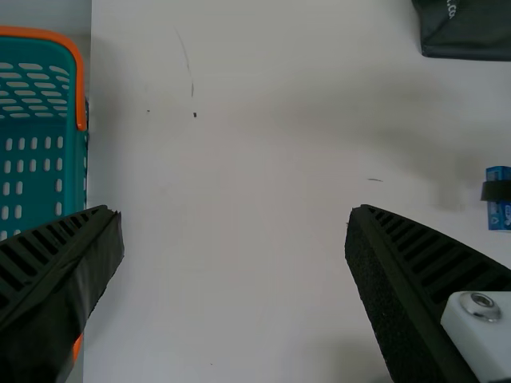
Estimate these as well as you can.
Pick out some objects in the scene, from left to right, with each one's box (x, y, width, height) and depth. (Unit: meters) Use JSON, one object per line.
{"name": "teal plastic basket", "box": [0, 27, 88, 212], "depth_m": 0.495}
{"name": "black pouch", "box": [413, 0, 98, 61], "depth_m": 0.454}

